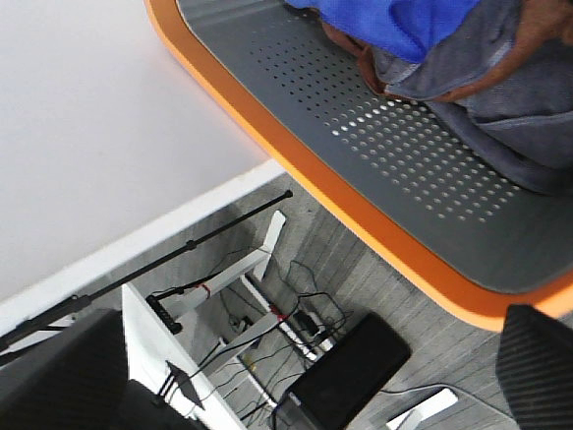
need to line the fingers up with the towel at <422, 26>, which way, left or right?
Right, as far as I can tell.

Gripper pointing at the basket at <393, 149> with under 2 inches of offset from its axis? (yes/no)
No

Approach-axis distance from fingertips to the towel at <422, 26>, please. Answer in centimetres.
Approx. 27.2 centimetres.

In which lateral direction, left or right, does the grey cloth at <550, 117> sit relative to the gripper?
Should be right.

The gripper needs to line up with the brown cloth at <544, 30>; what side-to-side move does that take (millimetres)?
For the brown cloth at <544, 30>: 155 millimetres right.

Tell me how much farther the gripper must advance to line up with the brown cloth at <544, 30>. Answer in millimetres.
237 millimetres forward.

